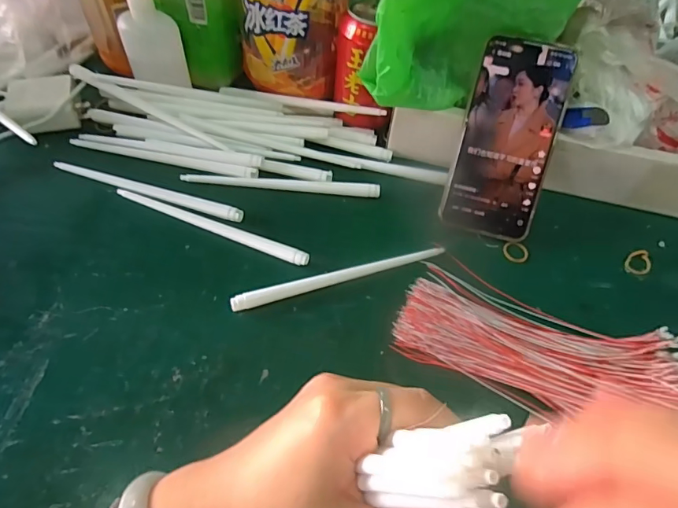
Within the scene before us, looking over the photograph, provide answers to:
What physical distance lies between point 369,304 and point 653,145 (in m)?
0.32

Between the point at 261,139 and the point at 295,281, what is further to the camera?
the point at 261,139

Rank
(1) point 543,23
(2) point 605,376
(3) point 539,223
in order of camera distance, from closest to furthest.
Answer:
(2) point 605,376
(1) point 543,23
(3) point 539,223

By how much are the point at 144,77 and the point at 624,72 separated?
44.7 cm

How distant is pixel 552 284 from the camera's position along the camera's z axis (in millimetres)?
390

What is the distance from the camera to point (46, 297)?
34.9 cm

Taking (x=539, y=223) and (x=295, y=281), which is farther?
(x=539, y=223)

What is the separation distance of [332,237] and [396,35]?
6.61 inches

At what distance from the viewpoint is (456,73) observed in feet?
1.34

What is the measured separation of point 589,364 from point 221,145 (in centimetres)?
36.1

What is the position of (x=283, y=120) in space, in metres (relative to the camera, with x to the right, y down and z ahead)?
(-0.055, -0.134, 0.464)

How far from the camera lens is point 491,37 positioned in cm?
38.3

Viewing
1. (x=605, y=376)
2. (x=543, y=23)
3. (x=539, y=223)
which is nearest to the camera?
(x=605, y=376)

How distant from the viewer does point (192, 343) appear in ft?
1.11

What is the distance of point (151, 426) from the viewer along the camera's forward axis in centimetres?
30.1

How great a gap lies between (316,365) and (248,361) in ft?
0.16

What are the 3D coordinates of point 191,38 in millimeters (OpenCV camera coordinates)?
(-143, -210, 450)

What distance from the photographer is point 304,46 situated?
0.43 m

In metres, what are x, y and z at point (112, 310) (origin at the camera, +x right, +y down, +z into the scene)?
(-0.170, 0.042, 0.347)

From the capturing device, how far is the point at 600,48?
39.0 centimetres

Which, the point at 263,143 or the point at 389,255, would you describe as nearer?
the point at 389,255

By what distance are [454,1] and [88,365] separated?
371mm

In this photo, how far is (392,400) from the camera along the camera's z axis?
180mm
